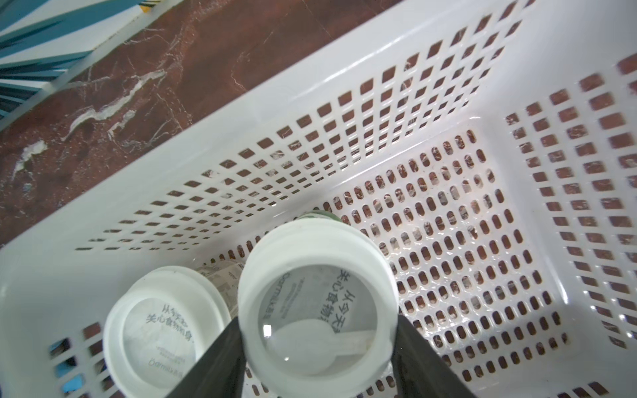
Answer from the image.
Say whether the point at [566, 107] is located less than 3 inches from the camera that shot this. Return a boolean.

false

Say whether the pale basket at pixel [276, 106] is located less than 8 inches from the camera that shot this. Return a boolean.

true

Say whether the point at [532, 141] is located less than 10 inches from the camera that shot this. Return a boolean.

true

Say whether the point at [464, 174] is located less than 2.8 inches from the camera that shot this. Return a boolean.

false

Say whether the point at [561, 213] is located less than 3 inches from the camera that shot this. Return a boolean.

false

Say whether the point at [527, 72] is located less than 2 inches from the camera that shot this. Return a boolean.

false

